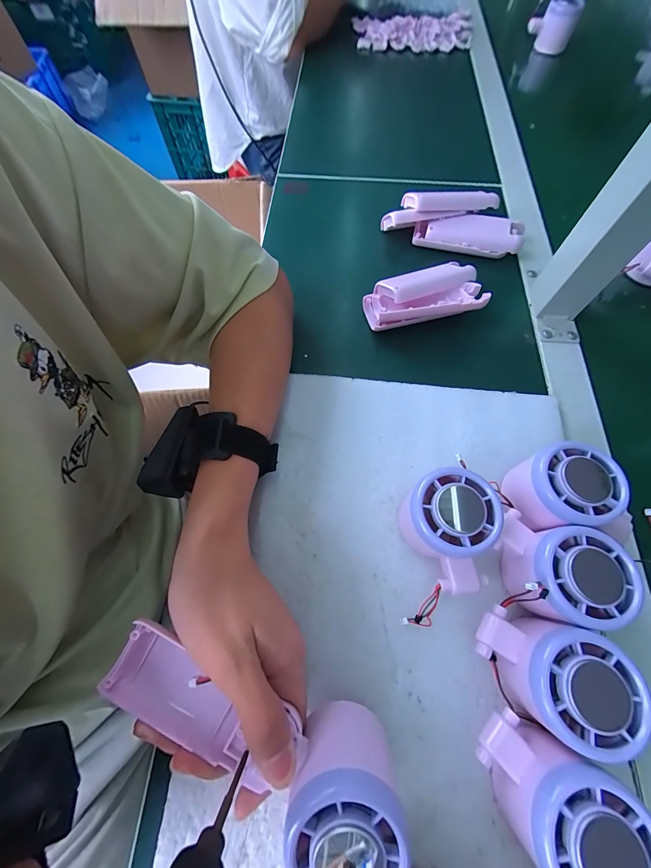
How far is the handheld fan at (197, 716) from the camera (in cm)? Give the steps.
Edge pixels: (139, 619), (405, 867)
Physical size ~ 18.6 cm
Size in the image = sqrt((405 - 139)**2 + (867 - 619)**2) = 364 px
Focal length ~ 320 px
Depth = focal length * physical size / size in the image = 320 * 18.6 / 364 = 16.4 cm
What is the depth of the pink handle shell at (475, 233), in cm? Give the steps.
Edge pixels: (415, 226), (522, 243)
Physical size ~ 12.1 cm
Size in the image = sqrt((522 - 415)**2 + (243 - 226)**2) = 108 px
Depth = focal length * physical size / size in the image = 320 * 12.1 / 108 = 35.9 cm
